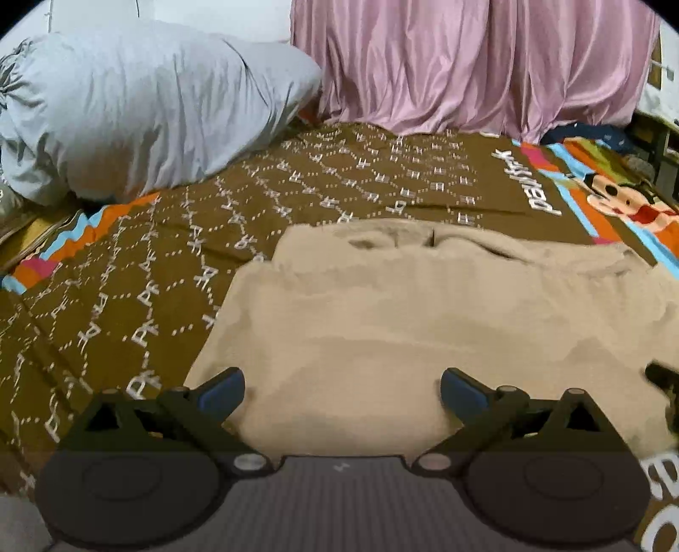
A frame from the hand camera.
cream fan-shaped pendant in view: False
range the pale grey-blue pillow located at <140, 111> to pixel <117, 267>: 34.0 cm
Euclidean pixel <530, 73>–the brown bedsheet located at <348, 187>: 113.3 cm
can see the bed: True
pixel <228, 85> distance to camera: 60.7 cm
